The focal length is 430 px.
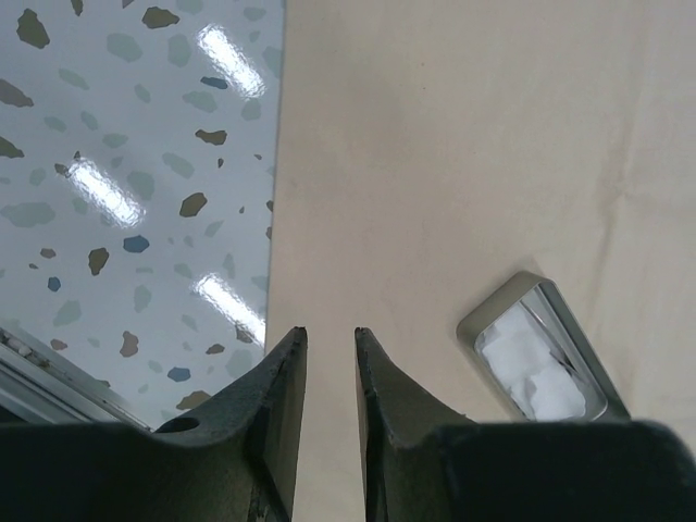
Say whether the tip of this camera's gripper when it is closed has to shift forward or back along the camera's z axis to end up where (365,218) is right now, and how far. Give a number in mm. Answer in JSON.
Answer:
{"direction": "forward", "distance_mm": 171}

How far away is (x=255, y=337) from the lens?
12.54 inches

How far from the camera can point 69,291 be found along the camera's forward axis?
0.276 metres

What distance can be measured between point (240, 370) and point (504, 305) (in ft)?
0.705

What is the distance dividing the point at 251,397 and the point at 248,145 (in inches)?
9.10

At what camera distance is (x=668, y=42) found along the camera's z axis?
1.154 feet

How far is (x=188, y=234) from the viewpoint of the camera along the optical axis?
28.8cm

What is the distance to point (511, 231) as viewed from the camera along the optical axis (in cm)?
35.2

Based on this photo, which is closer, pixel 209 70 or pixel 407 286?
pixel 209 70

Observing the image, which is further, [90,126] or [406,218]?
[406,218]

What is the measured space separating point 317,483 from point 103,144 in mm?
309

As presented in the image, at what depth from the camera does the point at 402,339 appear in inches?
13.89

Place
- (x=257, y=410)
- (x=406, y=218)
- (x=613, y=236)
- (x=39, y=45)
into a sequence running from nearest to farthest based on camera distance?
(x=257, y=410) → (x=39, y=45) → (x=406, y=218) → (x=613, y=236)

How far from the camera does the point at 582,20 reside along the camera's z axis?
327 mm

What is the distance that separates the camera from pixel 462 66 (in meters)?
0.310

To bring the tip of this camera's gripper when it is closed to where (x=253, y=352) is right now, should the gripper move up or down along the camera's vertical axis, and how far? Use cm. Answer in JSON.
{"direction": "down", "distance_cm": 4.3}

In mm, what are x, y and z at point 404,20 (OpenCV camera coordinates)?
(34, -169, 291)

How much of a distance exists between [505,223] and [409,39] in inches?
6.29

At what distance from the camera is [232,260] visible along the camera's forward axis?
0.301 metres

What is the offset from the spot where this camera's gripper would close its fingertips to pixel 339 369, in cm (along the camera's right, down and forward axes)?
(-0.4, 6.0, 19.6)

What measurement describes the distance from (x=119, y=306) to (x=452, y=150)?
265mm

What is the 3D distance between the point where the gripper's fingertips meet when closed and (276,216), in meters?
0.170

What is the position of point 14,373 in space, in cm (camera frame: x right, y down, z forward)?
(-22.5, 7.2, 27.8)

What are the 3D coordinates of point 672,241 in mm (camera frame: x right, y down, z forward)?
(304, -22, 401)

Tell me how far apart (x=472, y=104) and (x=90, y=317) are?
1.022ft

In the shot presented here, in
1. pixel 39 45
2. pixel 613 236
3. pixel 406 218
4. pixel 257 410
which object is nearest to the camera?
pixel 257 410
